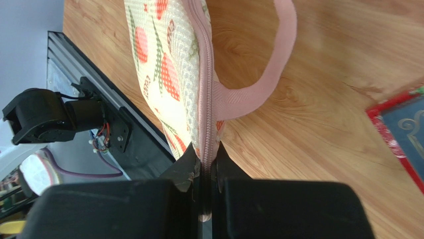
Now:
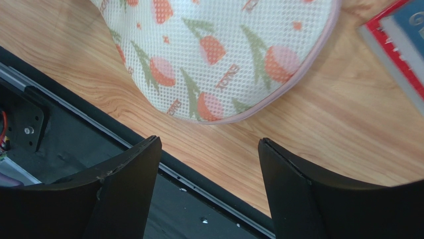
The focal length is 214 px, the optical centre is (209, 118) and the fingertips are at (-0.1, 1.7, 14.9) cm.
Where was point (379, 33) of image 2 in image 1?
[379, 122]
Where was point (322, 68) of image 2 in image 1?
[331, 137]
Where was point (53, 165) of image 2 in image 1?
[132, 164]
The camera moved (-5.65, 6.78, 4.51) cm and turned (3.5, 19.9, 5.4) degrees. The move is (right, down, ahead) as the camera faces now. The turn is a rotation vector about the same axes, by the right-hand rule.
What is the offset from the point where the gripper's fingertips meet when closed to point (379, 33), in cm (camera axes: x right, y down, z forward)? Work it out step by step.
Same point in image 1: (379, 122)
Lens distortion: small
Corrected for the turn = (379, 122) rotated by (-3.5, -19.9, -5.4) degrees = (281, 123)
Disparity in x = 281 − 379 = -98 px
Pixels from centre = 281 − 209 = 72 px
Depth = (focal length × move right − pixels from centre × move ahead) ÷ disparity = (214 × (-5.65) − 72 × 4.51) ÷ (-98) = (-1209.1 − 324.72) ÷ (-98) = -1533.82 ÷ (-98) = 15.7 cm
Right of the camera ≈ 12.7 cm
Down from the camera ≈ -6.4 cm
From the fingertips = (right, down, depth) − fingertips = (12.7, -6.4, 15.7) − (-0.1, 1.7, 14.9) = (12.8, -8.1, 0.8) cm
Between the fingers? no
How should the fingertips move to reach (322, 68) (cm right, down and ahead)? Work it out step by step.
Same point in image 1: (331, 137)
Lens distortion: small
Corrected for the turn = (331, 137) rotated by (-3.5, -19.9, -5.4) degrees = (248, 140)
Disparity in x = 248 − 322 = -74 px
Pixels from centre = 248 − 209 = 39 px
Depth = (focal length × move right − pixels from centre × move ahead) ÷ disparity = (214 × (-5.65) − 39 × 4.51) ÷ (-74) = (-1209.1 − 175.89) ÷ (-74) = -1384.99 ÷ (-74) = 18.7 cm
Right of the camera ≈ 10.0 cm
Down from the camera ≈ -4.4 cm
From the fingertips = (right, down, depth) − fingertips = (10.0, -4.4, 18.7) − (-0.1, 1.7, 14.9) = (10.1, -6.1, 3.8) cm
Between the fingers? no
